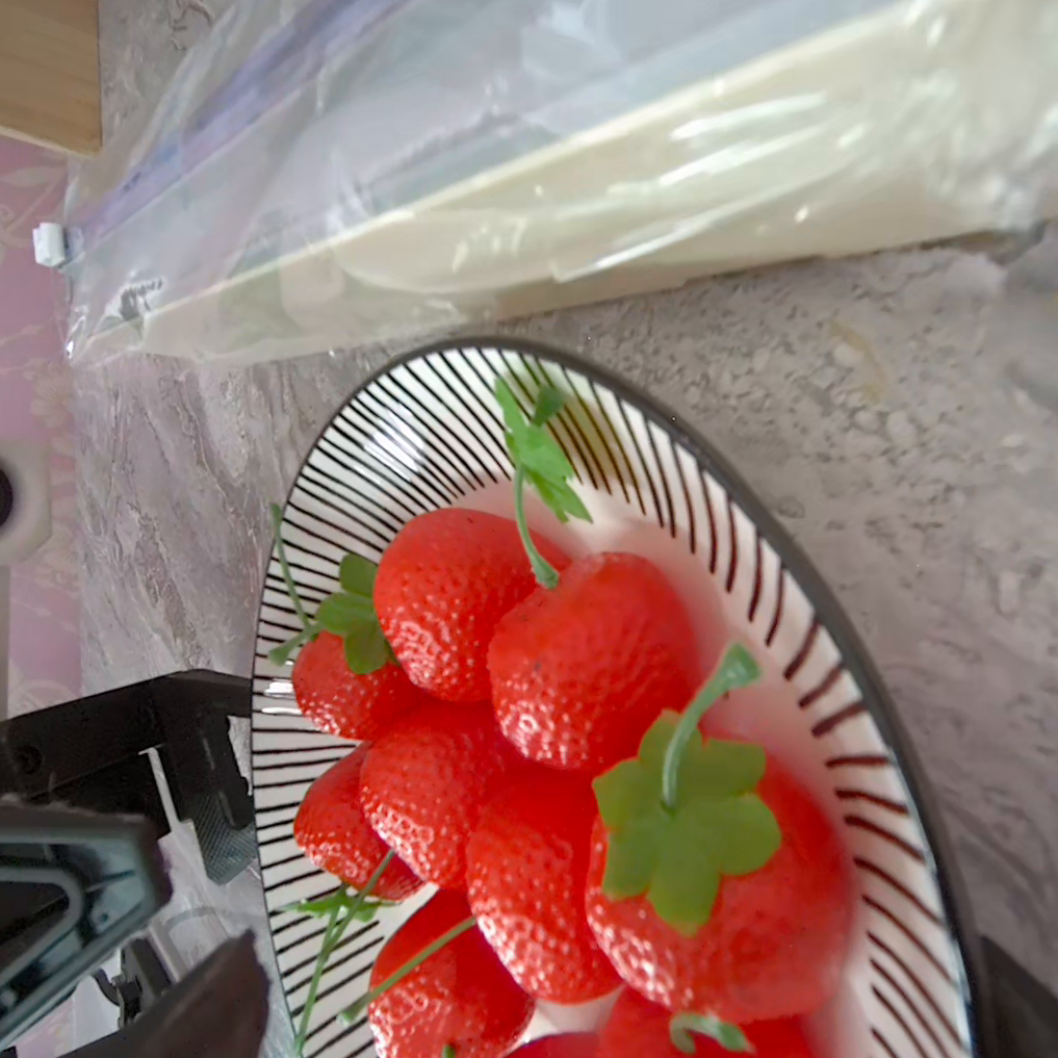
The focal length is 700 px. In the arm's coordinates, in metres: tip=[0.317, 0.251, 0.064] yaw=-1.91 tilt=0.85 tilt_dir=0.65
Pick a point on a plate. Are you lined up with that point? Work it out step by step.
Plate: at (410, 446)
Spot straight below the gripper: (623, 963)
Gap right in the picture ≈ -0.073 m
Gap up in the picture ≈ 0.075 m
Picture right, in the arm's axes = (cos(yaw), sin(yaw)) = (cos(-1.91), sin(-1.91)) = (-0.333, -0.943)
Picture up, in the arm's axes = (-sin(yaw), cos(yaw)) = (0.943, -0.333)
Move = gap right × picture right + gap up × picture up = -0.073 × (-0.333, -0.943) + 0.075 × (0.943, -0.333) = (0.095, 0.044) m
New position = tip + move = (0.317, 0.251) + (0.095, 0.044) = (0.412, 0.295) m
Distance to move = √(0.095² + 0.044²) = 0.105 m
Lined up (within 0.02 m)? 0.105 ≥ 0.02, so no
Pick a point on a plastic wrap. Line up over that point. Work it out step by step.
Plastic wrap: at (423, 147)
Spot straight below the gripper: (623, 963)
Gap right in the picture ≈ -0.026 m
Gap up in the picture ≈ 0.109 m
Picture right, in the arm's axes = (cos(yaw), sin(yaw)) = (cos(-1.91), sin(-1.91)) = (-0.333, -0.943)
Picture up, in the arm's axes = (-sin(yaw), cos(yaw)) = (0.943, -0.333)
Move = gap right × picture right + gap up × picture up = -0.026 × (-0.333, -0.943) + 0.109 × (0.943, -0.333) = (0.111, -0.012) m
New position = tip + move = (0.317, 0.251) + (0.111, -0.012) = (0.428, 0.239) m
Distance to move = √(0.111² + (-0.012)²) = 0.112 m
Lined up to begin with (within 0.02 m)? 0.112 ≥ 0.02, so no
